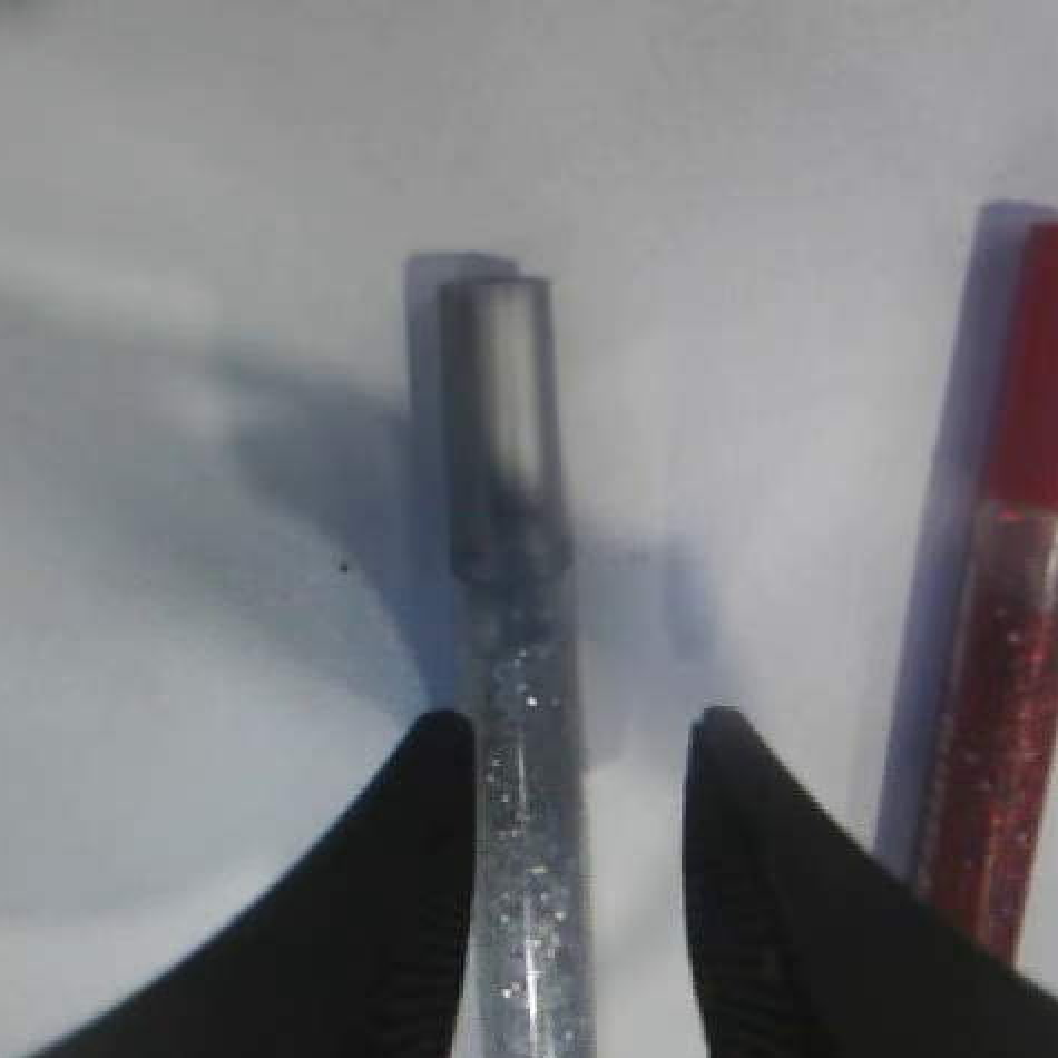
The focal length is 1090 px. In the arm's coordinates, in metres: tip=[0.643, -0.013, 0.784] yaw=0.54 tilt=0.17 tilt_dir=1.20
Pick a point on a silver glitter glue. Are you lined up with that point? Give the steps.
Silver glitter glue: pixel (520, 671)
Going straight down, the gripper lands at: (571, 750)
Offset right in the image ≈ -0.006 m
Offset up in the image ≈ 0.009 m
Image right, in the arm's axes = (cos(yaw), sin(yaw)) = (cos(0.54), sin(0.54)) = (0.858, 0.514)
Image up, in the arm's axes = (-sin(yaw), cos(yaw)) = (-0.514, 0.858)
Move = offset right · image right + offset up · image up = -0.006 · (0.858, 0.514) + 0.009 · (-0.514, 0.858) = (-0.010, 0.005) m
Target = tip + move = (0.643, -0.013) + (-0.010, 0.005) = (0.633, -0.008) m
Distance to move = √((-0.010)² + 0.005²) = 0.011 m
Lined up (within 0.02 m)? 0.011 < 0.02, so yes
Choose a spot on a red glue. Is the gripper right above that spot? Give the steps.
Red glue: pixel (1019, 627)
Going straight down, the gripper lands at: (571, 750)
Offset right in the image ≈ 0.054 m
Offset up in the image ≈ 0.013 m
Image right, in the arm's axes = (cos(yaw), sin(yaw)) = (cos(0.54), sin(0.54)) = (0.858, 0.514)
Image up, in the arm's axes = (-sin(yaw), cos(yaw)) = (-0.514, 0.858)
Move = offset right · image right + offset up · image up = 0.054 · (0.858, 0.514) + 0.013 · (-0.514, 0.858) = (0.040, 0.039) m
Target = tip + move = (0.643, -0.013) + (0.040, 0.039) = (0.683, 0.026) m
Distance to move = √(0.040² + 0.039²) = 0.056 m
Lined up (within 0.02 m)? 0.056 ≥ 0.02, so no
